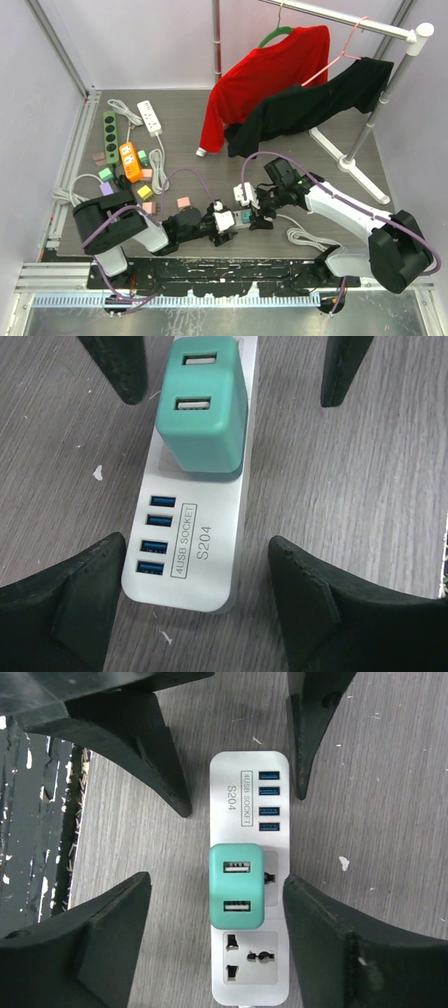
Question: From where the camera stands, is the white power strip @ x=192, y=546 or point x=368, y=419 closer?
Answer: the white power strip @ x=192, y=546

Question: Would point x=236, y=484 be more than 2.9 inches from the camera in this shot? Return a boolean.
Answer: true

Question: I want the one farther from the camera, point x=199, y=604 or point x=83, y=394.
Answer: point x=83, y=394

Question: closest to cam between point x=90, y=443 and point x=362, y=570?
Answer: point x=362, y=570

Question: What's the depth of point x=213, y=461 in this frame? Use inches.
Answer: around 4.6 inches

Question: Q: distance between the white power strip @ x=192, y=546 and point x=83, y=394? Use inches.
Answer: around 6.0 inches

